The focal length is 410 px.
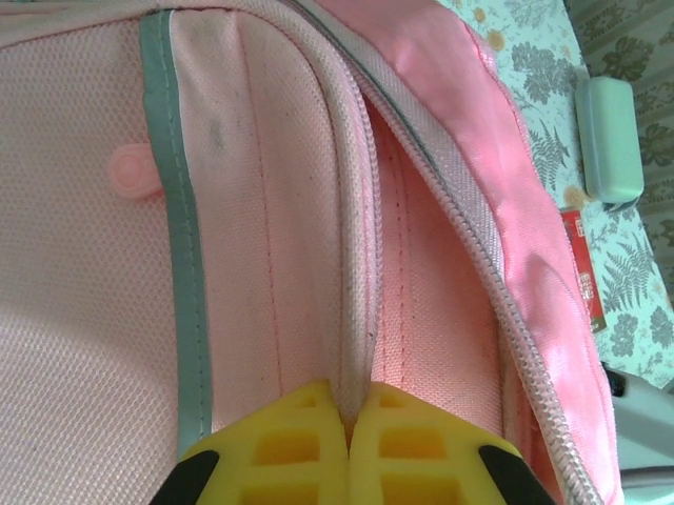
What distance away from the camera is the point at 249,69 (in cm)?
10.3

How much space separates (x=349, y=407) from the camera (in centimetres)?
7.7

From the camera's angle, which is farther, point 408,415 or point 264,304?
point 264,304

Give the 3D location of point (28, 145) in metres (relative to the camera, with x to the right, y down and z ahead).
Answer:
(-0.086, -0.030, 0.111)

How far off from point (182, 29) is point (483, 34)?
0.53 metres

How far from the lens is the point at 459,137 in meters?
0.09

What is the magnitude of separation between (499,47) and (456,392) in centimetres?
56.0

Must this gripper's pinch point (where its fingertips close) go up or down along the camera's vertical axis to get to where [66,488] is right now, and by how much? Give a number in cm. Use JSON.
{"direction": "down", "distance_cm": 2.8}

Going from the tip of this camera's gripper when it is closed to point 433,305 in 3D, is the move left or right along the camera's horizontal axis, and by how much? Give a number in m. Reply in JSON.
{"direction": "right", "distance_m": 0.023}

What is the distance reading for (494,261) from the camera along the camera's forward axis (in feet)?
0.28

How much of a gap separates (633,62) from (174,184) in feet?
2.49

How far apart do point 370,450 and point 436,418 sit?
0.63 inches

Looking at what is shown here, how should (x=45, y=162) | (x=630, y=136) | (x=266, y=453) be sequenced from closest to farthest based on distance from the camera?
(x=266, y=453)
(x=45, y=162)
(x=630, y=136)

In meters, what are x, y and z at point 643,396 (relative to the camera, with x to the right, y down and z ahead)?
(0.144, 0.068, 0.192)

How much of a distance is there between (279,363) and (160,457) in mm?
44

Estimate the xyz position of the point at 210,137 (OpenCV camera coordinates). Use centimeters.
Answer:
(-3.4, -3.0, 10.7)

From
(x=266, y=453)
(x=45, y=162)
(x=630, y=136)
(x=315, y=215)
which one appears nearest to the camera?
(x=266, y=453)

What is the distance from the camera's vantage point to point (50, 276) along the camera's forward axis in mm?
115

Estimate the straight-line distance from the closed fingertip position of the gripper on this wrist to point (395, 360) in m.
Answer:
0.02

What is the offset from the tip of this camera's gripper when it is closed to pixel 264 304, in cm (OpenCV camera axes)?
(-2.2, -2.1, 1.4)

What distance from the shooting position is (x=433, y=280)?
0.358 ft

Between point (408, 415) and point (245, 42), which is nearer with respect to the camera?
point (408, 415)

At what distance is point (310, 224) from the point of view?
0.302 ft

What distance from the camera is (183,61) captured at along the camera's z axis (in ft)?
0.34

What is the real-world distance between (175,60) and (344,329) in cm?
8.1

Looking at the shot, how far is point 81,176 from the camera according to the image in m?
0.11
